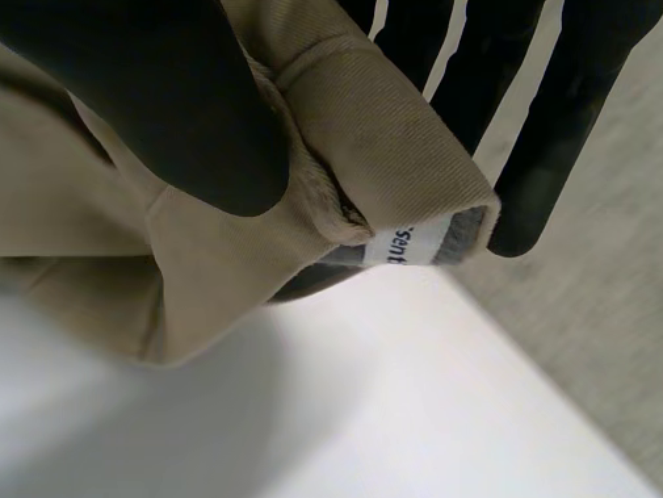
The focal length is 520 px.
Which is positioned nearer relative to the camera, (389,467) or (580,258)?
(389,467)

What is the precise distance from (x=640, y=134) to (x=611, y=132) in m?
0.027

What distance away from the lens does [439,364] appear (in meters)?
0.448

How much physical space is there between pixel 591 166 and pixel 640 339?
0.620 feet

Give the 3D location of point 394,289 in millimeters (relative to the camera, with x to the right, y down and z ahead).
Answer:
(62, 40, 511)

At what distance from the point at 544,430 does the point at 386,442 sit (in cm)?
21.5

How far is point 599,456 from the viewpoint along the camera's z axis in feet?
1.678

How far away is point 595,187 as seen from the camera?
528 millimetres

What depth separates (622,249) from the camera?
52.4 centimetres

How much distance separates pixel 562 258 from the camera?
0.554 meters

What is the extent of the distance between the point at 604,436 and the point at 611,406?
36 millimetres

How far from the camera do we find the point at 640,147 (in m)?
0.503

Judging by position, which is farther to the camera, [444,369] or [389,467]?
[444,369]

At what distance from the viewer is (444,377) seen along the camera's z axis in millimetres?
436

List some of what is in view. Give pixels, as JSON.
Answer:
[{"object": "small white label", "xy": [407, 245]}]

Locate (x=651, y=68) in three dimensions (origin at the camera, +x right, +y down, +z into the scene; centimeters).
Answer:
(31.2, -17.6, 48.7)

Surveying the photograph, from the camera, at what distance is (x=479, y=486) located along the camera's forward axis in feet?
1.142
